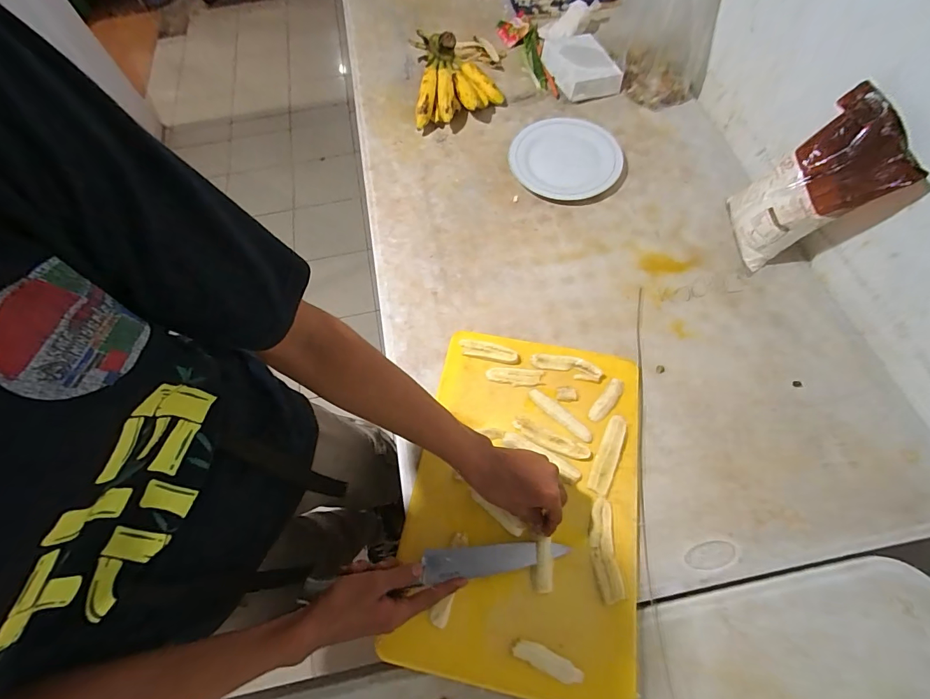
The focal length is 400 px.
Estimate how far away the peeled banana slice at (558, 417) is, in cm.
59.1
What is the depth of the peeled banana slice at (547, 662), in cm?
45.9
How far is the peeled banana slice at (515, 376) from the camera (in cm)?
62.5
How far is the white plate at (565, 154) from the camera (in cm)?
83.1
